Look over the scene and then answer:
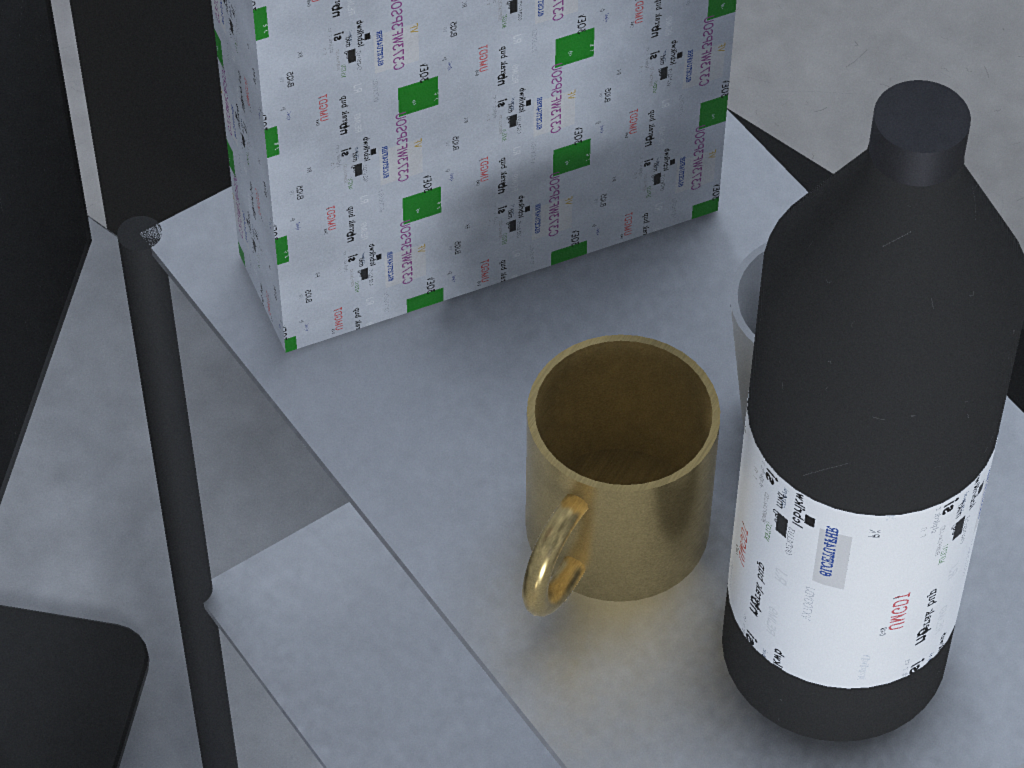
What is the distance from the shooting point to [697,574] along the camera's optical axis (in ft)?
3.986

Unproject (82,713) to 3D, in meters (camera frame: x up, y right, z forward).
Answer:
(-0.197, -0.256, 1.827)

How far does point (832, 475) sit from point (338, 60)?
26.0 cm

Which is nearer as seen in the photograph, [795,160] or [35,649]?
[795,160]

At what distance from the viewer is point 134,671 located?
1.844 metres

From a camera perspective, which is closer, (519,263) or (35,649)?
(519,263)

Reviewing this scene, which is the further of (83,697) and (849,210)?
(83,697)

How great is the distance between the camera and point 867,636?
1109 millimetres

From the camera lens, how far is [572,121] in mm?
1236

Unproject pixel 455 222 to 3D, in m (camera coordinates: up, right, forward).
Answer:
(0.066, -0.023, 1.257)

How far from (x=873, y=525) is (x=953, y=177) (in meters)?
0.150

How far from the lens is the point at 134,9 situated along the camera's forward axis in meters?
1.955

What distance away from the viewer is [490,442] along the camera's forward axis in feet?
4.110

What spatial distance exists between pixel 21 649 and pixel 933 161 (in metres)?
1.033

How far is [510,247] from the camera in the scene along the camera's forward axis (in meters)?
1.285

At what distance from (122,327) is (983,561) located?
0.914 meters

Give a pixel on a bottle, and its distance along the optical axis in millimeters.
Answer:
(870, 427), 1005 millimeters

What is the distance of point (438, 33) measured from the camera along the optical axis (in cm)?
116.2
